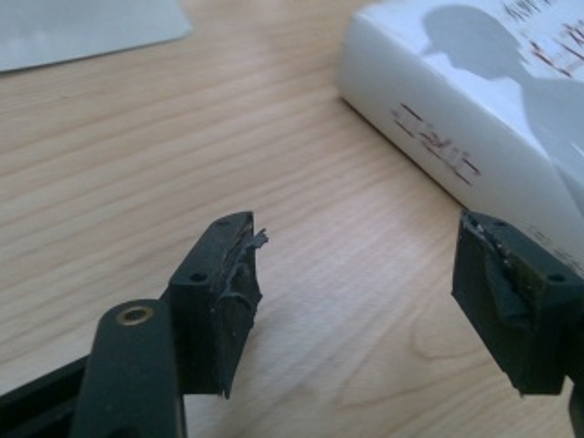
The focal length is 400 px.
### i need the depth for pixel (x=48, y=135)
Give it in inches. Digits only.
6.0

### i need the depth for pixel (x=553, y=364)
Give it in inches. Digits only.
2.7

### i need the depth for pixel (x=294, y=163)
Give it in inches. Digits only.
6.1

